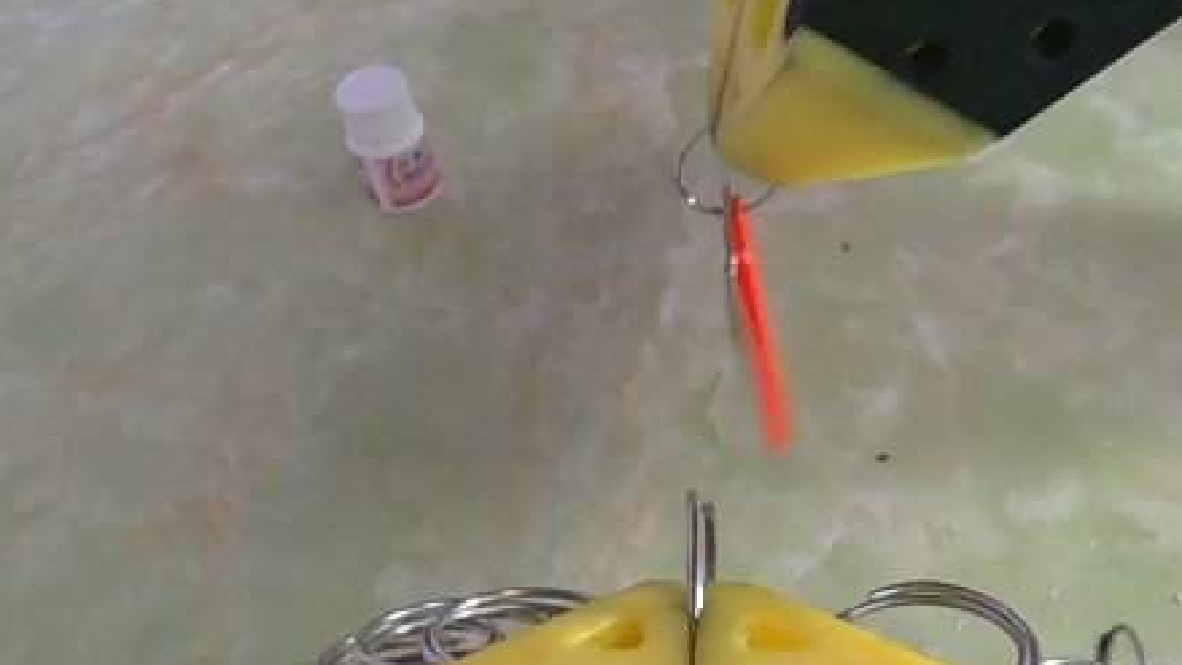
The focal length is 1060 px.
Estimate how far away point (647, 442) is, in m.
0.332
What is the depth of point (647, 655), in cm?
7.6
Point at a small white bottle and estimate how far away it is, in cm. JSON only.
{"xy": [391, 149], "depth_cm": 38.0}
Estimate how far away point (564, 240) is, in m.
0.390
